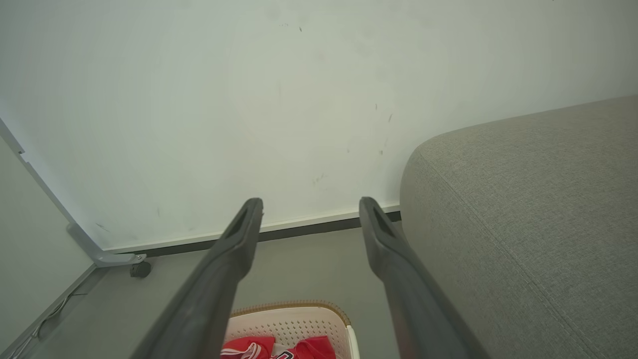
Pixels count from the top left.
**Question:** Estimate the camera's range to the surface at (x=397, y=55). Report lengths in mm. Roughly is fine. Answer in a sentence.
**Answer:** The camera is separated from the surface at (x=397, y=55) by 571 mm.

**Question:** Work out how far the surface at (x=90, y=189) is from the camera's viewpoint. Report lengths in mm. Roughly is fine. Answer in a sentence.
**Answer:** The surface at (x=90, y=189) sits 808 mm from the camera.

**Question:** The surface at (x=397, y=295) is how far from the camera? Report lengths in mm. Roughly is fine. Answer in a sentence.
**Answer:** The camera is separated from the surface at (x=397, y=295) by 71 mm.

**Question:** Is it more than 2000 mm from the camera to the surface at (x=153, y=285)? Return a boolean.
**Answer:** false

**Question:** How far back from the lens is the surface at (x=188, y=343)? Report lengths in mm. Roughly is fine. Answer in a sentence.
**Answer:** Measured from the camera, the surface at (x=188, y=343) is 55 mm away.

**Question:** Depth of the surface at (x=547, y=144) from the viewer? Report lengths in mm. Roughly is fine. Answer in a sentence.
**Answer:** The distance between the camera and the surface at (x=547, y=144) comes out to 358 mm.

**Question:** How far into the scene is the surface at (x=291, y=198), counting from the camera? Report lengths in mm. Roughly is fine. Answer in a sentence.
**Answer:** The depth at the surface at (x=291, y=198) is 789 mm.

